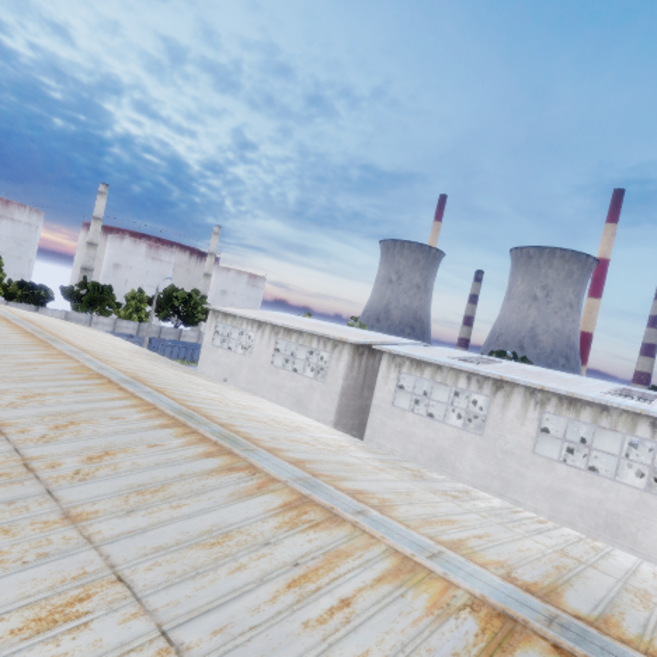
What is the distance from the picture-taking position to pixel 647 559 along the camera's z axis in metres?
17.0

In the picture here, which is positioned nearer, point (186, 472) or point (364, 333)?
point (186, 472)

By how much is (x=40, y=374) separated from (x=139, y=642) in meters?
10.6

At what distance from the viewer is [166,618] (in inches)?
175

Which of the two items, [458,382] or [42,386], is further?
[458,382]

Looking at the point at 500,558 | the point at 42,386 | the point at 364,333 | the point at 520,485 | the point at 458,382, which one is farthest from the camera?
the point at 364,333

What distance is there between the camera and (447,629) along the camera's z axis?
15.6 ft

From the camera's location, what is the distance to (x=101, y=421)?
31.5ft

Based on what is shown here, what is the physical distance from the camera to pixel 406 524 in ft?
23.5

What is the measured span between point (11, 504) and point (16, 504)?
5 centimetres

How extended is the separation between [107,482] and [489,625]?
5.75 m

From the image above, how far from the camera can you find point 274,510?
6832 mm

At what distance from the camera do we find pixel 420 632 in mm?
4665

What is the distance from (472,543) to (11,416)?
9186 mm

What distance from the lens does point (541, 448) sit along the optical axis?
115ft

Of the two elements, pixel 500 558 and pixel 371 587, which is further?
pixel 500 558

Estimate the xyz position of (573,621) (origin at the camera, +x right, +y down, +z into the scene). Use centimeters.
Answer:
(295, 354, 523)

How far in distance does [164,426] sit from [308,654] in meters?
6.64

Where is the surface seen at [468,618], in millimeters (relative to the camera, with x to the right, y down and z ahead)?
(1592, 3310, 4968)

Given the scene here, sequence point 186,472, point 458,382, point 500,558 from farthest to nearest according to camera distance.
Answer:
point 458,382
point 186,472
point 500,558

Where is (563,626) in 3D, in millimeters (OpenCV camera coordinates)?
(2745, 3494, 5065)

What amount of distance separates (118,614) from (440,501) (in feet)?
22.4

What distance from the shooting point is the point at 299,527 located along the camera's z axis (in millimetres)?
6444
